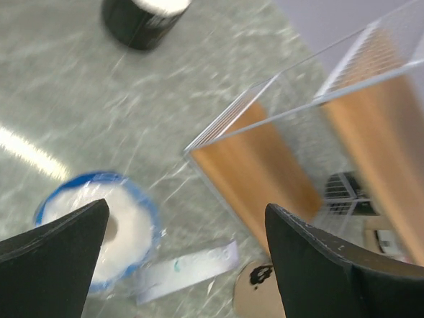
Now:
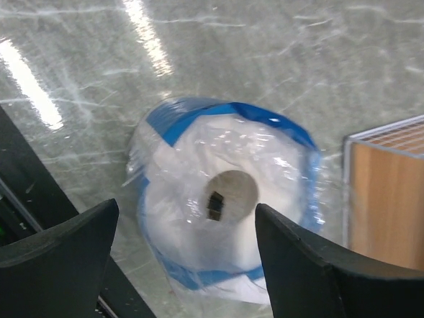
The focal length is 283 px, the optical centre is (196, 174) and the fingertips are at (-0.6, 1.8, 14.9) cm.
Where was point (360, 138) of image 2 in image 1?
[192, 146]
